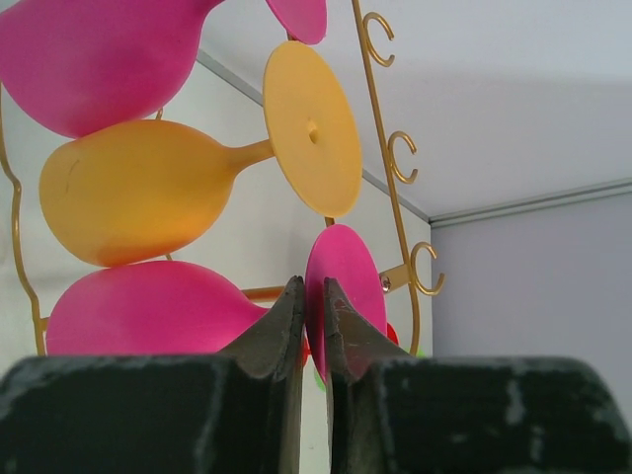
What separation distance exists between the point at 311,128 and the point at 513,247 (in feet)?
3.15

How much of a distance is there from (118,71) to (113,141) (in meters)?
0.03

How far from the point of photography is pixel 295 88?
155 mm

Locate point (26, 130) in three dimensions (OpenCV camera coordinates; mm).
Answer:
(-291, -107, 378)

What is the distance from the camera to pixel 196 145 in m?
0.19

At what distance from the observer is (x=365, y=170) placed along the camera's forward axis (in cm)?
87.9

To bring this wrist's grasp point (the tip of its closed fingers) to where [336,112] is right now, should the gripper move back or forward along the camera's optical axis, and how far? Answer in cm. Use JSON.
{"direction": "forward", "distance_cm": 2.9}

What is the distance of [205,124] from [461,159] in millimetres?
530

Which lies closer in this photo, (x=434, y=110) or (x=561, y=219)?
(x=434, y=110)

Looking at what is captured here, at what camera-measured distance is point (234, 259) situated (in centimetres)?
54.9

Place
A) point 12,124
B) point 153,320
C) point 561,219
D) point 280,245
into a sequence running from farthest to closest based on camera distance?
point 561,219 > point 280,245 > point 12,124 > point 153,320

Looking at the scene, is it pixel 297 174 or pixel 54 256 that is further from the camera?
pixel 54 256

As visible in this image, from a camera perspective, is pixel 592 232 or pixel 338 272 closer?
pixel 338 272

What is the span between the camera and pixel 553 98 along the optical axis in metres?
0.61

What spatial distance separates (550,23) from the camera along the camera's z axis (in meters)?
0.48

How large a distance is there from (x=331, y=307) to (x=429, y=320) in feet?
3.13

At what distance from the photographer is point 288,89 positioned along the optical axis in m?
0.15

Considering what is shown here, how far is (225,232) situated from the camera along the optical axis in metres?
0.54

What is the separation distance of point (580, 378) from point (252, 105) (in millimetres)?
650

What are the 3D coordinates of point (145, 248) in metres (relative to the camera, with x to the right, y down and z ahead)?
(-0.092, 0.006, 0.202)

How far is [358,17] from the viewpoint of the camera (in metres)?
0.25

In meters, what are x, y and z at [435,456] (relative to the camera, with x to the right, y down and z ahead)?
(0.009, 0.017, 0.030)

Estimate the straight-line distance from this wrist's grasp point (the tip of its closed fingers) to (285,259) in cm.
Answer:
48.3

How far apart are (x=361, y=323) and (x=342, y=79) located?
576mm

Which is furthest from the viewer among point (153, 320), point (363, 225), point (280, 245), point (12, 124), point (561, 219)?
point (561, 219)

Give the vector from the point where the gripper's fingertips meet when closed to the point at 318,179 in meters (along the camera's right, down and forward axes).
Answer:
(0.002, -0.042, 0.007)

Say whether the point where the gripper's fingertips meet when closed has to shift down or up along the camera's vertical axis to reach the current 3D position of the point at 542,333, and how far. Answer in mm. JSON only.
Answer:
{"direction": "down", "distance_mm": 203}
